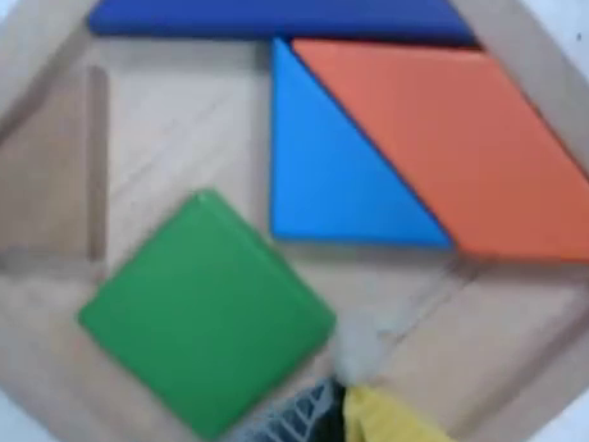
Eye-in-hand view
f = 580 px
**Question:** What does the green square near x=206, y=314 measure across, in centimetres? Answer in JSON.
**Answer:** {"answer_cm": 3.6}

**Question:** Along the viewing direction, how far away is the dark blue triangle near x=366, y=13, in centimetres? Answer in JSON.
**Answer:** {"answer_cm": 9.9}

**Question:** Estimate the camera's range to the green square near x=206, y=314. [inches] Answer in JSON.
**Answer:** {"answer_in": 4.4}

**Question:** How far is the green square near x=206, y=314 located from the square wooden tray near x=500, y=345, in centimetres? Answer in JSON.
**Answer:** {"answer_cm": 5.9}

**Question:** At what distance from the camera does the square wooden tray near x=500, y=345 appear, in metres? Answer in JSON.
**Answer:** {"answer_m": 0.120}

